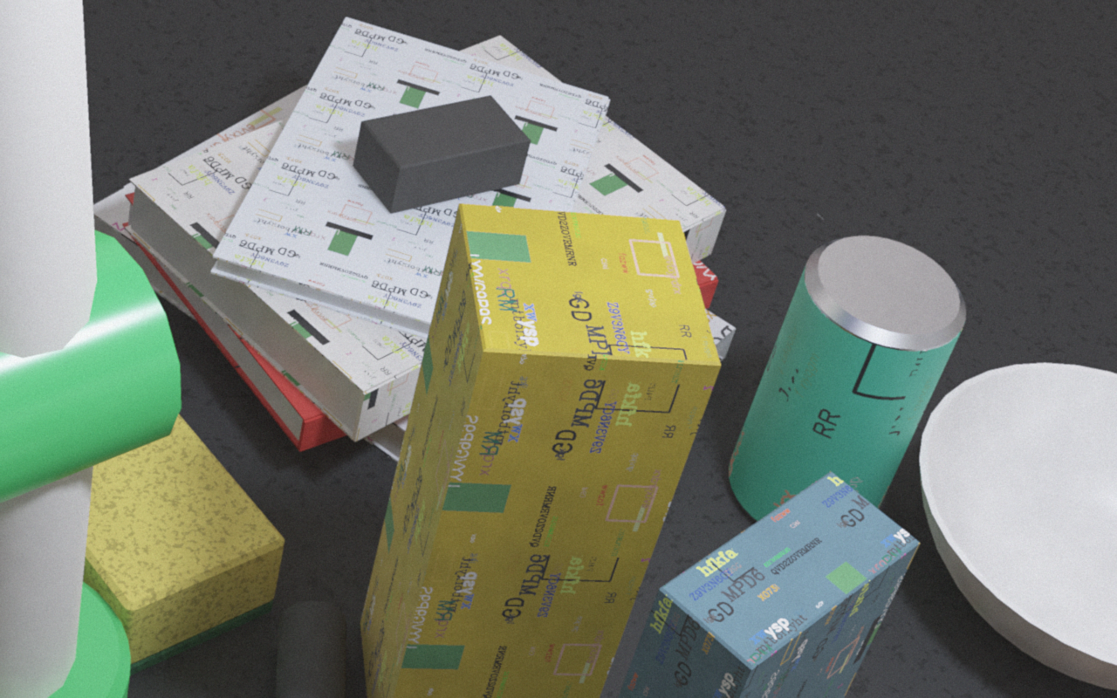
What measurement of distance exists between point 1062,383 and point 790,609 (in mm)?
358

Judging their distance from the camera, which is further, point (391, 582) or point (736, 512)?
point (736, 512)

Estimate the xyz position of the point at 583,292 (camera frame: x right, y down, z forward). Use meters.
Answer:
(0.008, -0.017, 0.638)

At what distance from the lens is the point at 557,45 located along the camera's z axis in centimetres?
111.4

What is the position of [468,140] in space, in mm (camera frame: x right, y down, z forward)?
(-38, -87, 870)

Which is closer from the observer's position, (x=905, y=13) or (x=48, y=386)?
(x=48, y=386)

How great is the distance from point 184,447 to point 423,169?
0.511ft

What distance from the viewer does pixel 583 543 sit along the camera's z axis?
676mm

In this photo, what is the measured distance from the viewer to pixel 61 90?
0.557 meters

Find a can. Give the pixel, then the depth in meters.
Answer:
(847,372), 0.810 meters

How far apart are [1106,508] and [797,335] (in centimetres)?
19.3

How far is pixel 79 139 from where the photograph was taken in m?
0.572

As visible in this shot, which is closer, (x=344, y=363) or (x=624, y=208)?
(x=344, y=363)

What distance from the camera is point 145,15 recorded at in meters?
1.054

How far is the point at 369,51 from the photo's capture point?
94.5 cm

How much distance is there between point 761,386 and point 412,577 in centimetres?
21.9

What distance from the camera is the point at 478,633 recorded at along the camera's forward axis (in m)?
0.701

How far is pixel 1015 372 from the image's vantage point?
90.8cm
